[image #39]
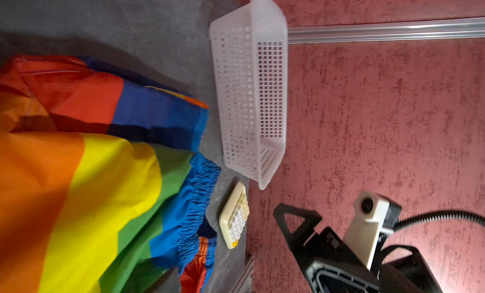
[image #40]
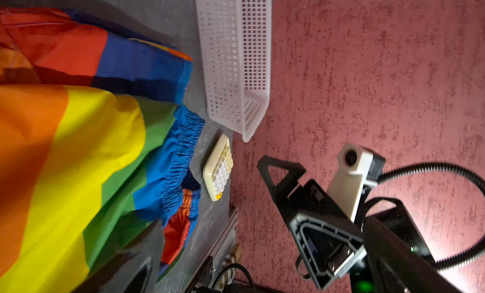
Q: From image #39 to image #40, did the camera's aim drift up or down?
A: Down.
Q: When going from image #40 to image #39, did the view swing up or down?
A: Up.
